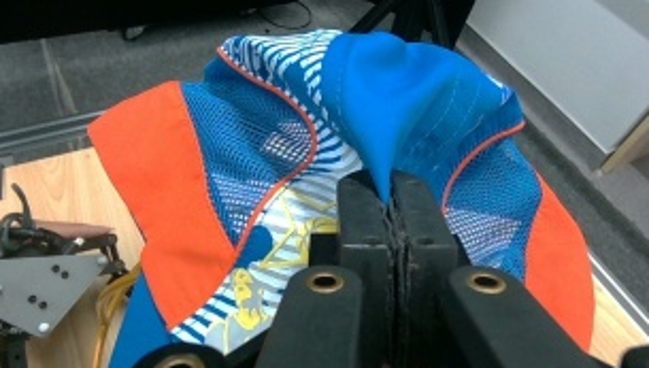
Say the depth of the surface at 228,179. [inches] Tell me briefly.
The camera sees the surface at 228,179 at a depth of 6.0in.
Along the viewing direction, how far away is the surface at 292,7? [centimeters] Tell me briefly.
Seen from the camera, the surface at 292,7 lies at a depth of 183.2cm.
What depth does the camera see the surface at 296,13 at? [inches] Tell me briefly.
The z-distance from the camera to the surface at 296,13 is 71.3in.
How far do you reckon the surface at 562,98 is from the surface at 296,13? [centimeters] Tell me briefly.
The actual distance between the surface at 562,98 and the surface at 296,13 is close to 102.7cm.
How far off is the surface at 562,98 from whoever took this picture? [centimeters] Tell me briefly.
The depth of the surface at 562,98 is 150.3cm.
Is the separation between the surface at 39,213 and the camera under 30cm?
nope
